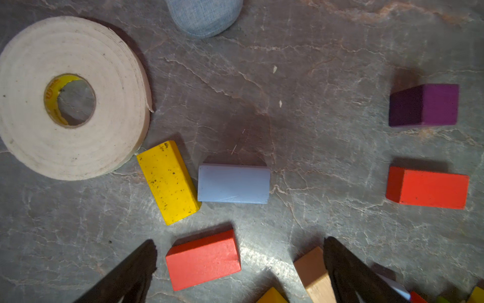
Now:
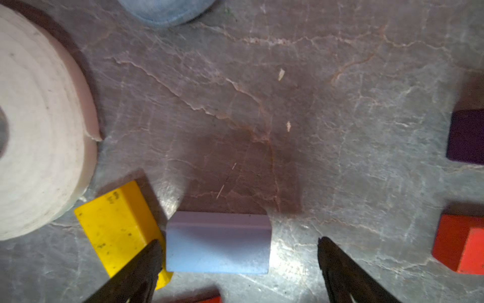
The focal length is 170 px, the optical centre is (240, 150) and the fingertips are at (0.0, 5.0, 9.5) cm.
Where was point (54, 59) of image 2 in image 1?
[130, 57]
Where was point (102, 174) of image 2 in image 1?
[151, 136]
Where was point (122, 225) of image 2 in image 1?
[169, 167]
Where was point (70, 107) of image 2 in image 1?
[138, 87]
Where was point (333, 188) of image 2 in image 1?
[312, 147]
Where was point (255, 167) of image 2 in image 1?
[258, 132]
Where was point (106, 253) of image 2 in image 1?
[156, 187]
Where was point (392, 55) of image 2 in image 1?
[347, 57]
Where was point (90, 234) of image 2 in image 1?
[146, 173]
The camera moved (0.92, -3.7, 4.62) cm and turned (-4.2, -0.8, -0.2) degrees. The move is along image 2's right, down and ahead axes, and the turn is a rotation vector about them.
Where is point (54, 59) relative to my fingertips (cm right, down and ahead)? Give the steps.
Same point in image 1: (130, 57)
Lens distortion: small
Without the rotation = (130, 57) rotated by (4.2, 0.8, 0.2) degrees = (129, 41)
Shift in x = 129 - 54 = 75 px
Pixels from centre = 129 - 240 = -111 px
Depth = (focal length * move right - pixels from centre * move ahead) / shift = (170 * 0.92 - (-111) * 4.62) / 75 = (156.4 - (-512.82)) / 75 = 669.22 / 75 = 8.9 cm
Right of the camera ~ -9.8 cm
Down from the camera ~ -4.5 cm
From the fingertips = (right, down, depth) - fingertips = (-9.8, -4.5, 8.9) - (0.0, 5.0, 9.5) = (-9.8, -9.5, -0.6) cm
Between the fingers? no
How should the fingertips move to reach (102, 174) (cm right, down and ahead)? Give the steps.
Same point in image 1: (151, 136)
Lens distortion: small
Without the rotation = (151, 136) rotated by (4.2, 0.8, 0.2) degrees = (153, 123)
Shift in x = 153 - 102 = 51 px
Pixels from centre = 153 - 240 = -87 px
Depth = (focal length * move right - pixels from centre * move ahead) / shift = (170 * 0.92 - (-87) * 4.62) / 51 = (156.4 - (-401.94)) / 51 = 558.34 / 51 = 10.9 cm
Right of the camera = (x - centre x) * depth / focal length = (102 - 240) * 10.9 / 170 = -8.8 cm
Down from the camera = (y - centre y) * depth / focal length = (174 - 150) * 10.9 / 170 = 1.5 cm
From the fingertips = (right, down, depth) - fingertips = (-8.8, 1.5, 10.9) - (0.0, 5.0, 9.5) = (-8.8, -3.5, 1.4) cm
Between the fingers? no
